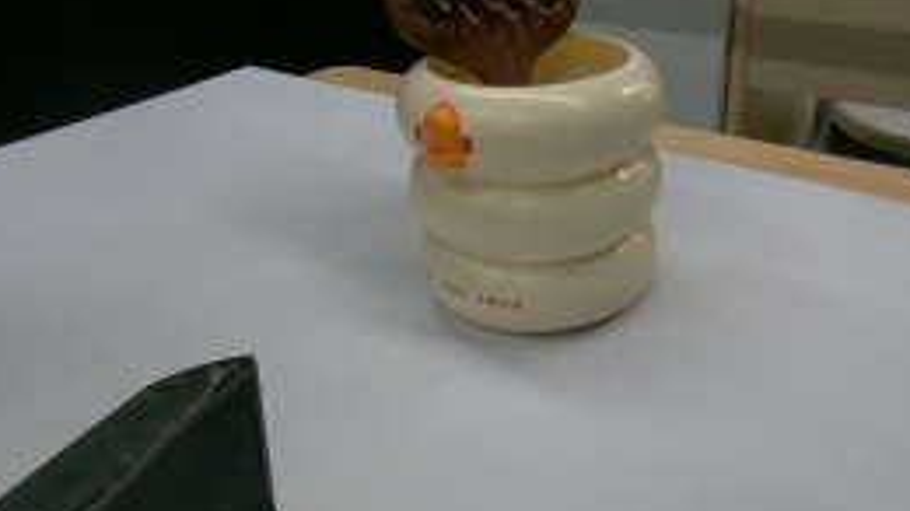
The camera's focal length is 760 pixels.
Is the width of the cream holder above 55 mm? -> yes
